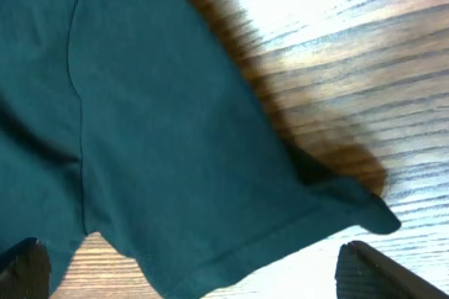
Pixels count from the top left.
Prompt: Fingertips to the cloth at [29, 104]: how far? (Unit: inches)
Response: Approx. 6.4 inches

